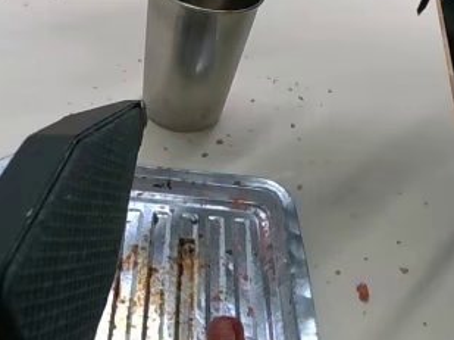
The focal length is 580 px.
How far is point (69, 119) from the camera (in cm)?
8.4
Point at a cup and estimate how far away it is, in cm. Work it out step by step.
Location: (196, 31)
Endpoints: (144, 54), (239, 63)
Span in pixels = sqrt((239 - 144)^2 + (63 - 54)^2) = 95 px
Physical span: about 4.8 cm
Depth = focal length * physical span / span in pixels = 580 * 4.8 / 95 = 29.3 cm
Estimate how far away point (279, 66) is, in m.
0.399
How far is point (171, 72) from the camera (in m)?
0.295
